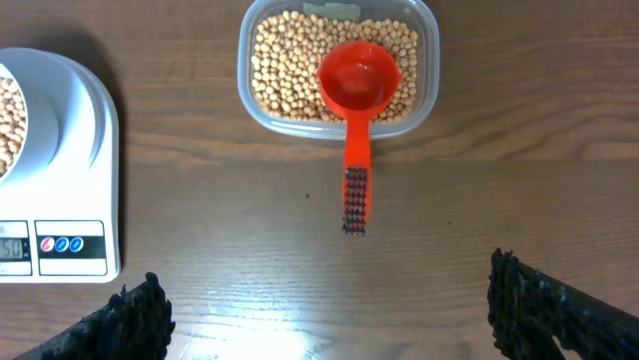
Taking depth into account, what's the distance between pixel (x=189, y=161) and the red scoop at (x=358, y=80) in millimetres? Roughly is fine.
186 mm
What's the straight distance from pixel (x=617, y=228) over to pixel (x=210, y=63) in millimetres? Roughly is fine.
443 mm
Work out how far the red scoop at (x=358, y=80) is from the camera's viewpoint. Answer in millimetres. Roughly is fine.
273 mm
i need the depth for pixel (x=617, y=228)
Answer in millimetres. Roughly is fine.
322 mm
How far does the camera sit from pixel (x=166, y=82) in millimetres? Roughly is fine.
330 mm
